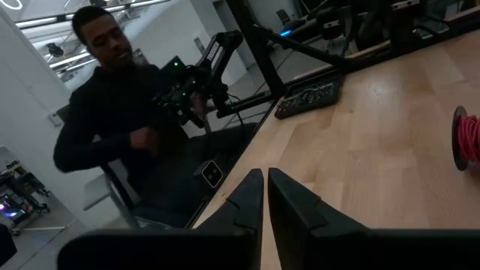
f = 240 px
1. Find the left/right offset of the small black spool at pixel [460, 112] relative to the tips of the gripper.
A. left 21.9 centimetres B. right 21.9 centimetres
B
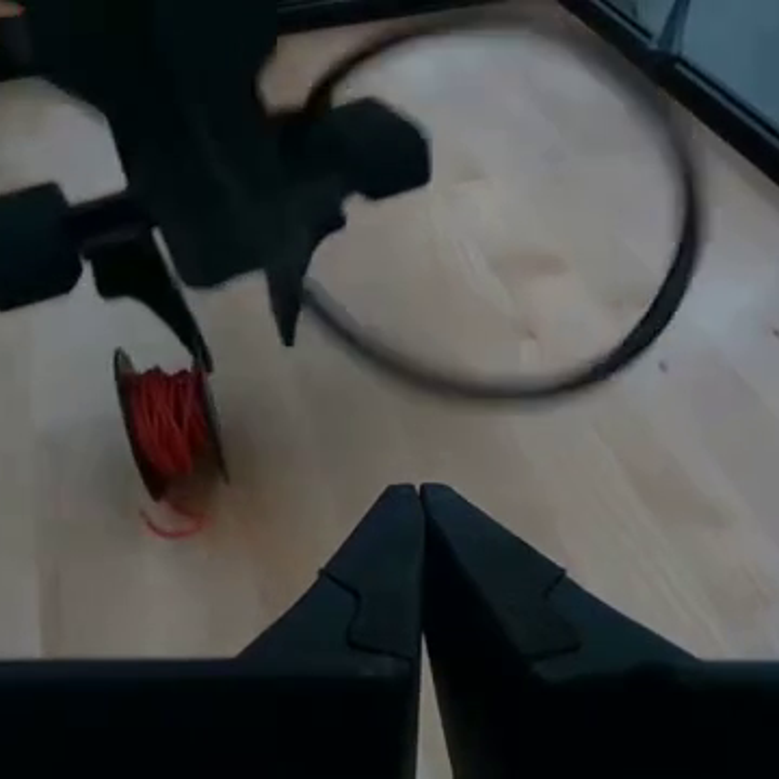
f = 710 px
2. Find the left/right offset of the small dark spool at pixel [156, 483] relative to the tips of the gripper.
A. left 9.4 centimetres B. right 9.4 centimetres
A
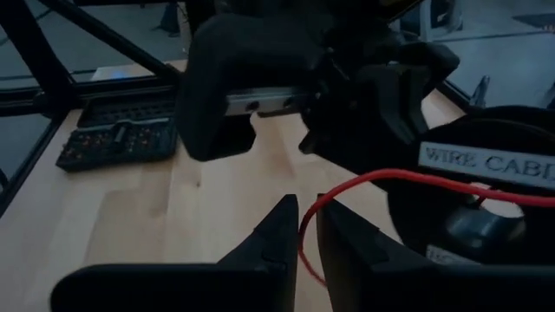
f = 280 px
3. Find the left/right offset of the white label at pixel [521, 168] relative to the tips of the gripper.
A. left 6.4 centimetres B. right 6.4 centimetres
B
